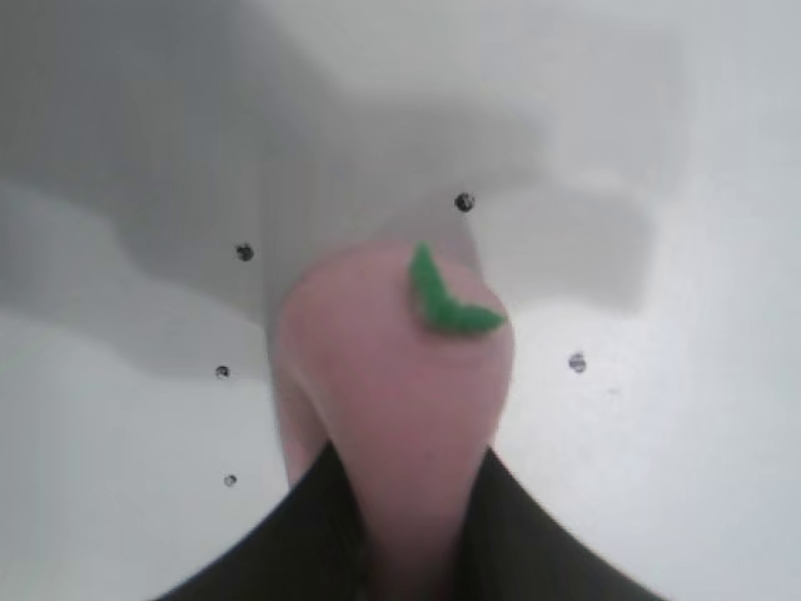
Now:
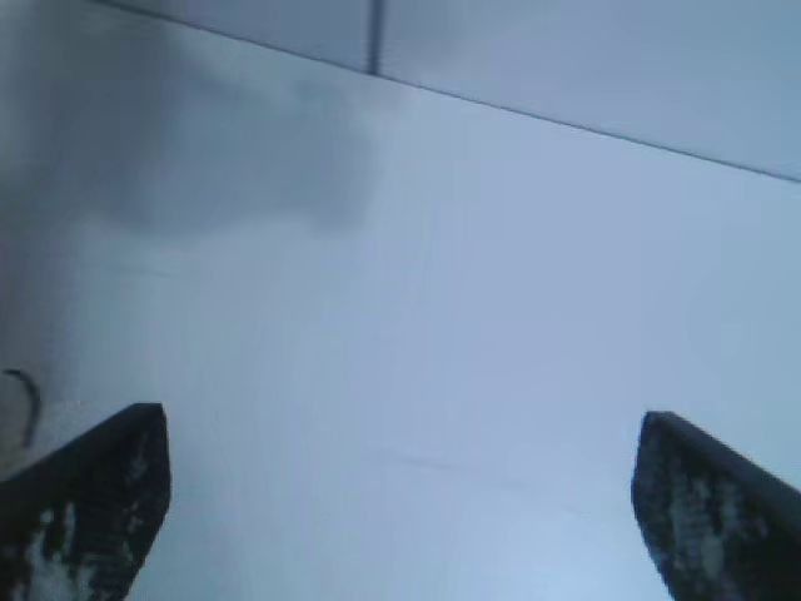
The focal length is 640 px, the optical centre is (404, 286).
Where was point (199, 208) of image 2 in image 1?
out of view
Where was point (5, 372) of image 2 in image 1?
out of view
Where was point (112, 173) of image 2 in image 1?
out of view
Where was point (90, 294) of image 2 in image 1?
out of view
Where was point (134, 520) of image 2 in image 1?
on the gripper
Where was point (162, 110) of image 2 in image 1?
out of view
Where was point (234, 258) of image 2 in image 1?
out of view
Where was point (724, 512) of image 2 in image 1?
on the gripper
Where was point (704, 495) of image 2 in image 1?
on the gripper
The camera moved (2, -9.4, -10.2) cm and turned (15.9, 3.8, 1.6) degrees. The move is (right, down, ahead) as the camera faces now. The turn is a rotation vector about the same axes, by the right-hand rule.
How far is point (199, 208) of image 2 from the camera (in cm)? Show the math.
Same point in image 1: out of view, so can't triangulate
Estimated depth ≈ 30.6 cm
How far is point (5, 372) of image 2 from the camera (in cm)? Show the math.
Same point in image 1: out of view, so can't triangulate
Estimated depth ≈ 29.4 cm
